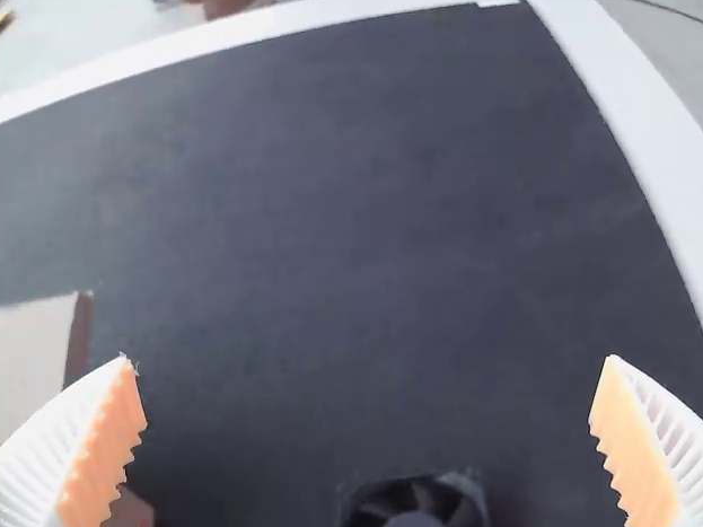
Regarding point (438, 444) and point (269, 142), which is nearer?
point (438, 444)

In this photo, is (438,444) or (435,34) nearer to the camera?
(438,444)

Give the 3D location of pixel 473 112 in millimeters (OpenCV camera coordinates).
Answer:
(138, -173, 679)

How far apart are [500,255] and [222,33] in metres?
0.68

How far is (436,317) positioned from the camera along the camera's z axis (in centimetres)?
49.9

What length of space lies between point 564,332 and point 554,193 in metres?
0.16

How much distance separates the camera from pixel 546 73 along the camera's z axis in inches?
28.17

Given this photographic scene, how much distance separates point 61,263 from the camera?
2.082ft

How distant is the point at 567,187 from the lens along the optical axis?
573mm

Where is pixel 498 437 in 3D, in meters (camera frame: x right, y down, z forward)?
(0.104, 0.123, 0.416)

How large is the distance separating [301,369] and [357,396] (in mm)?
53

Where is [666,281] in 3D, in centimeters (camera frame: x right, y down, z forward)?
(27.2, 1.4, 47.6)

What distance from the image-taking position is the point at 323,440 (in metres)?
0.44

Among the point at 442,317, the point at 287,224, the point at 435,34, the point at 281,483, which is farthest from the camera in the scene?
the point at 435,34

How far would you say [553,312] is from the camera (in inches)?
18.88

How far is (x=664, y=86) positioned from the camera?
679mm

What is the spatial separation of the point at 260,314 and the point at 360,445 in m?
0.16

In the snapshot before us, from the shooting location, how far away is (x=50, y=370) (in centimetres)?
31.9

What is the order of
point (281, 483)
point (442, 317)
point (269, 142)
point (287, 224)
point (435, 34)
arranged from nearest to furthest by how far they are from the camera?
1. point (281, 483)
2. point (442, 317)
3. point (287, 224)
4. point (269, 142)
5. point (435, 34)

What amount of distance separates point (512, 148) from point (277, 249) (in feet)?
0.87

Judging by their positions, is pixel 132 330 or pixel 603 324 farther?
pixel 132 330

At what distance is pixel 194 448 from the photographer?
1.481 ft

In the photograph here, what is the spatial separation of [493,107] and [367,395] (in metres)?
0.39
